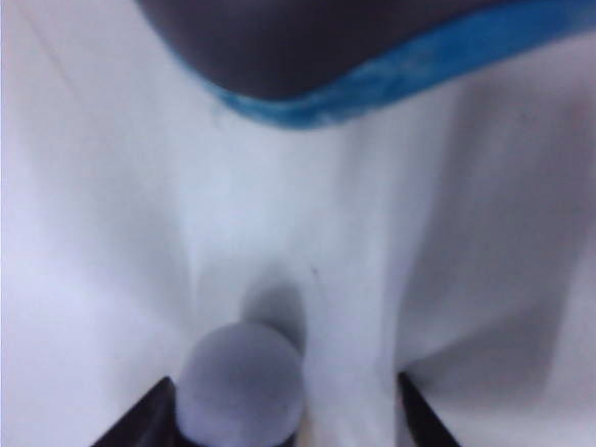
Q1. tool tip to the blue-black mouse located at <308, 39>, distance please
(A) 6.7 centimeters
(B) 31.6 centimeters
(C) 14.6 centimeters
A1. A

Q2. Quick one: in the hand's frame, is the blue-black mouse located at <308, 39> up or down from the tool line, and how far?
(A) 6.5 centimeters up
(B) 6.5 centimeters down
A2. A

